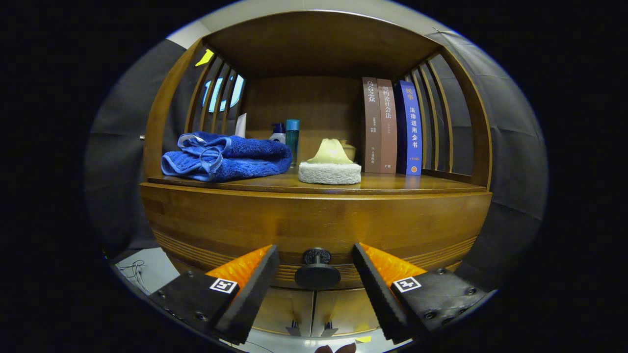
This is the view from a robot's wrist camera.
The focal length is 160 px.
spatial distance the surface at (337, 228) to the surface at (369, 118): 0.29 metres.
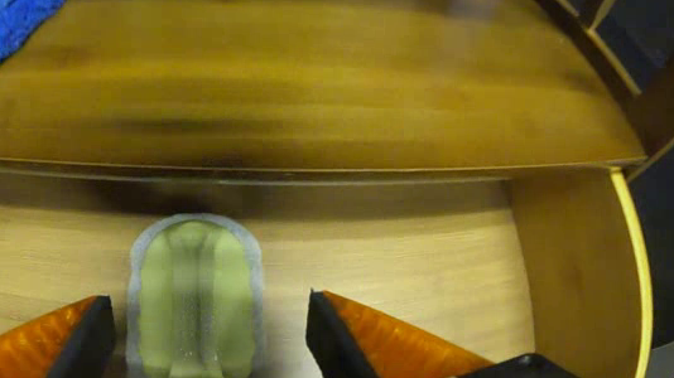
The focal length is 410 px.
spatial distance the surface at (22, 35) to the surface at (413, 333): 0.22 metres.
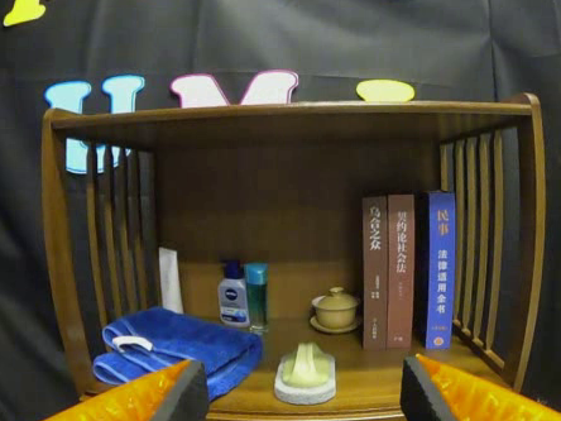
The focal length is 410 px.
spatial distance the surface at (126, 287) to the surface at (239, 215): 0.26 metres.
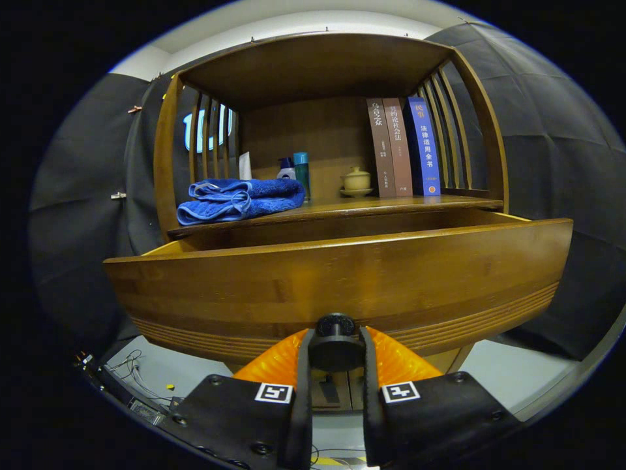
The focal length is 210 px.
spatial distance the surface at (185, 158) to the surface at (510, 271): 1.25 metres.
